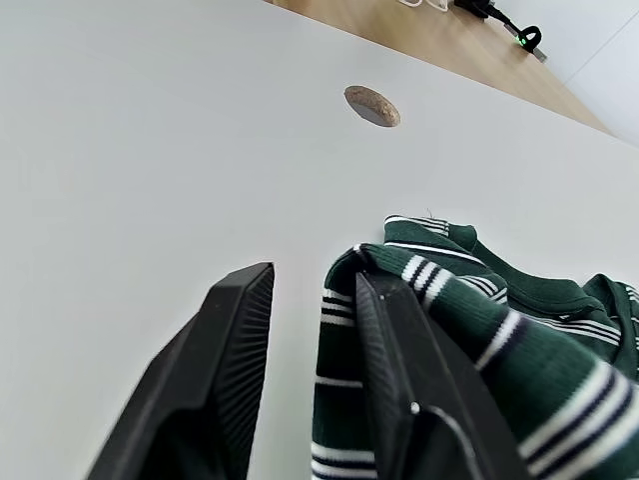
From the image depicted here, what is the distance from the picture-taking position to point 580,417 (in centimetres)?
6.4

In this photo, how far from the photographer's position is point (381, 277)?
0.277ft

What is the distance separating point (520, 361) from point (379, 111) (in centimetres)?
22.6

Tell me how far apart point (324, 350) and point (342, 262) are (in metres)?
0.029

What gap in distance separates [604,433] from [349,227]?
12.6 cm

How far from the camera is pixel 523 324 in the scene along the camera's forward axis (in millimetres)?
73

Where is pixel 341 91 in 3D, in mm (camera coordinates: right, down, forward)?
(15, -130, 238)

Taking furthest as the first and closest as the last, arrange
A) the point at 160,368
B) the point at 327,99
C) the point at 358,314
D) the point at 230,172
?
the point at 327,99 > the point at 230,172 > the point at 358,314 > the point at 160,368

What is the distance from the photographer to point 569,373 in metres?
0.065

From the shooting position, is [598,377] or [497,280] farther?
[497,280]

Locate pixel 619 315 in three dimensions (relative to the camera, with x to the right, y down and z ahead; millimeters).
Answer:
(190, 38, 193)

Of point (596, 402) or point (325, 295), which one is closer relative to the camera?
point (596, 402)

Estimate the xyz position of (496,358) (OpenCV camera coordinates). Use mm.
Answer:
(41, 24, 72)

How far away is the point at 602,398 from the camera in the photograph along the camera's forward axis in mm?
62

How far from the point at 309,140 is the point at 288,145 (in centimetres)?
1.7

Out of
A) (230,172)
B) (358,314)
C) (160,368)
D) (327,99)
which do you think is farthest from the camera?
(327,99)

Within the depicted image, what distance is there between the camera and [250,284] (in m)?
0.077

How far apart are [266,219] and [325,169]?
0.058m

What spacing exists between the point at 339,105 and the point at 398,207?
0.315 ft

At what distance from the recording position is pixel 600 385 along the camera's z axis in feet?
0.207

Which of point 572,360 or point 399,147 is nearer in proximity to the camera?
point 572,360

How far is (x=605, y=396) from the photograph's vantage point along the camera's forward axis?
62 millimetres

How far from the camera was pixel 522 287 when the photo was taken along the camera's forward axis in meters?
0.181
